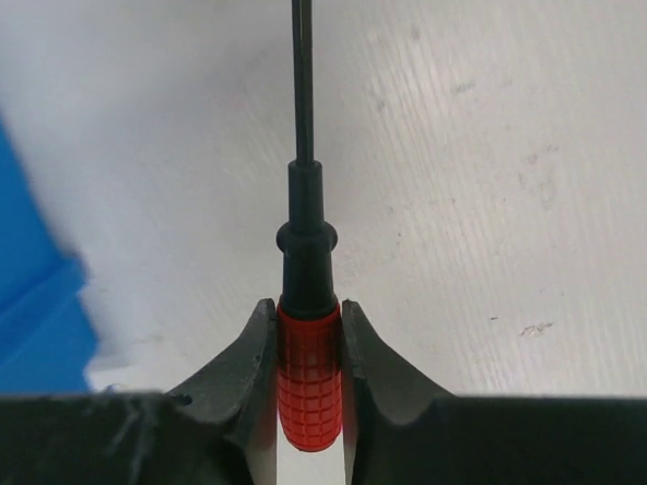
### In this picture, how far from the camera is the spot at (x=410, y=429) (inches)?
Close to 1.7 inches.

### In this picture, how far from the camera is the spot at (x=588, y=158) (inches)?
Close to 8.7 inches.

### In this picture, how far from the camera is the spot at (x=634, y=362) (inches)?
Close to 10.3 inches.

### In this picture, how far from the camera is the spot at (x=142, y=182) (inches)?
Close to 8.9 inches.

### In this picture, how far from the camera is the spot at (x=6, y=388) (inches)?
Close to 7.1 inches.

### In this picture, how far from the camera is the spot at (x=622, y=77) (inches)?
Close to 8.2 inches.

